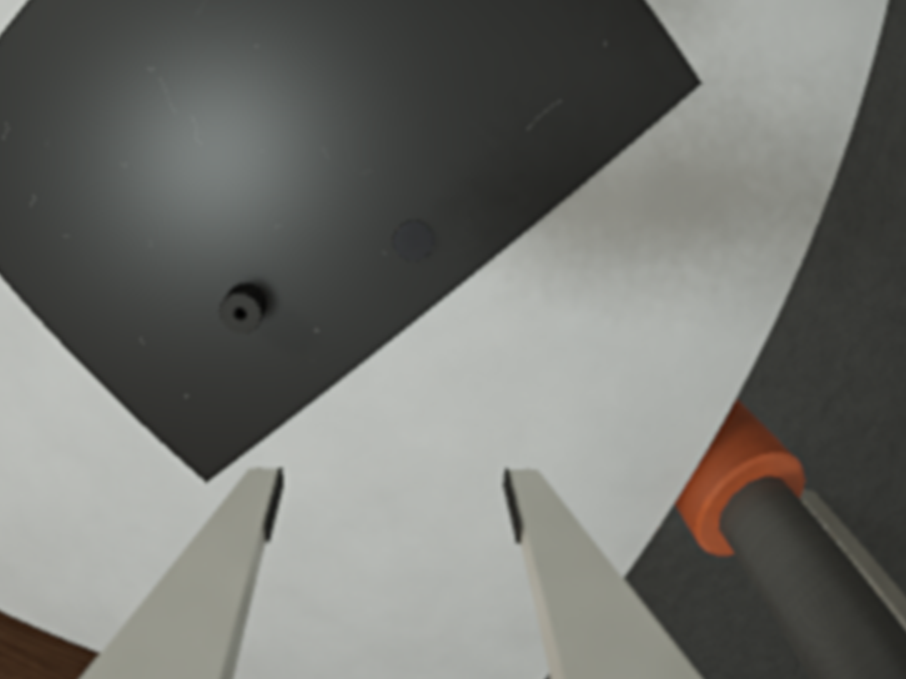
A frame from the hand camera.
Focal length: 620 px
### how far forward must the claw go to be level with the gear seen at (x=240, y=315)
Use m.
0.17m.

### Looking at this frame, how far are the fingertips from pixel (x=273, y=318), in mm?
201mm in a straight line.

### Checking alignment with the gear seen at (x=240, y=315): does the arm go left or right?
Should be left.

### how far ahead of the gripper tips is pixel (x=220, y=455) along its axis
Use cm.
Approx. 18cm.

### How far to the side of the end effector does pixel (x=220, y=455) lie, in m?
Estimate: 0.10m to the left.

